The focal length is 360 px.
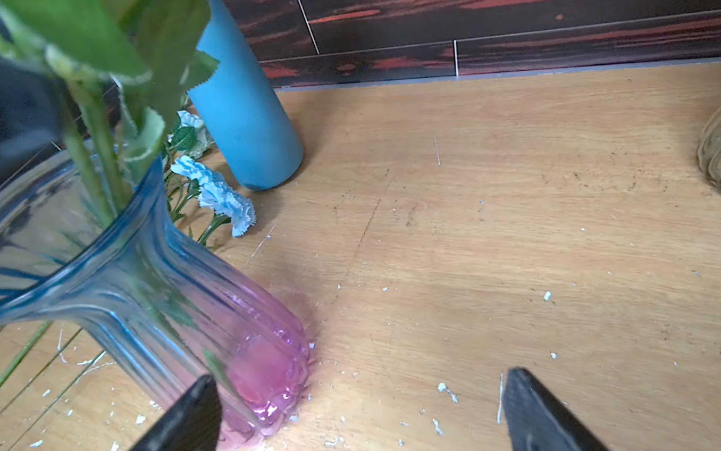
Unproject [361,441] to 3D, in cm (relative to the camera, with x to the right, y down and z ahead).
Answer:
(0.1, 14.6, 28.0)

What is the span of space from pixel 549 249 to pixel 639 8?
1.026 feet

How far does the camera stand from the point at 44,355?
1.319 feet

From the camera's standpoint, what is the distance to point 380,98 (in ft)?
1.737

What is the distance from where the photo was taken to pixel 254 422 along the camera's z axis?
0.266 m

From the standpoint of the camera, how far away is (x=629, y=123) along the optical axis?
1.265ft

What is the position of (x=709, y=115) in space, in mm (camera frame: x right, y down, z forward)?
(358, -107, 364)

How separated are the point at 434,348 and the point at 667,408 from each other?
0.150 metres

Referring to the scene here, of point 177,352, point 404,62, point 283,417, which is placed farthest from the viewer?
point 404,62

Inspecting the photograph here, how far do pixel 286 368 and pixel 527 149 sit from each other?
327 mm

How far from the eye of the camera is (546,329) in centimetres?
29.0

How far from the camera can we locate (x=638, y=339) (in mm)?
271

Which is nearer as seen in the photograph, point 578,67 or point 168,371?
point 168,371

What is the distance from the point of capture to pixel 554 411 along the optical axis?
78 millimetres

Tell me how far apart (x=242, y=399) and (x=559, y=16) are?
0.516 m

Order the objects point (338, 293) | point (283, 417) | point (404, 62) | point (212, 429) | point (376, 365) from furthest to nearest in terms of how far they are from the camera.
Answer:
point (404, 62)
point (338, 293)
point (376, 365)
point (283, 417)
point (212, 429)

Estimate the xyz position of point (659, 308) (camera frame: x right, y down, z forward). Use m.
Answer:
(0.224, 0.057, 0.279)

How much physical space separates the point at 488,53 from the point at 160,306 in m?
0.499

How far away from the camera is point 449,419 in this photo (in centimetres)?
27.3

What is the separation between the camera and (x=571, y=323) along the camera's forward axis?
0.946 feet

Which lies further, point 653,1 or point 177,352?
point 653,1

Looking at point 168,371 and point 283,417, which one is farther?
point 283,417

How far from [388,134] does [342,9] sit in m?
0.200
